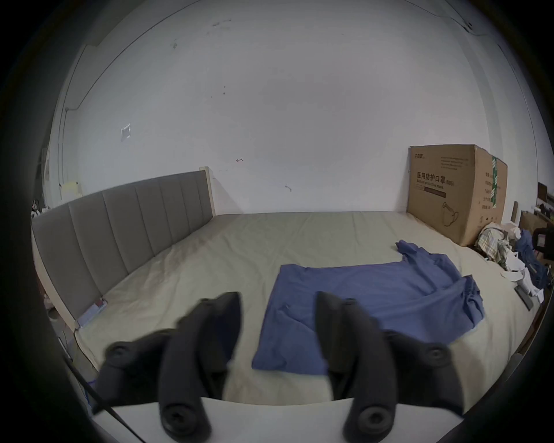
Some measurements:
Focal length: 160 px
**Question:** At what distance from the camera does the point at [198, 233] appear (mm)? Just the number.
**Answer:** 861

**Question:** Please verify whether the lens is less than 500 mm from the point at [317, 106].
**Answer:** nope

**Question:** What's the camera-distance offset of the point at [342, 164] beyond the point at [396, 325] (mm)? Just the number.
**Answer:** 746

**Question:** Compute the depth of the point at [208, 252] in camera coordinates. Report lengths in mm. Just the number.
**Answer:** 636

**Question:** From the viewpoint of this shot, is the point at [164, 171] under 720 mm away?
**Answer:** nope

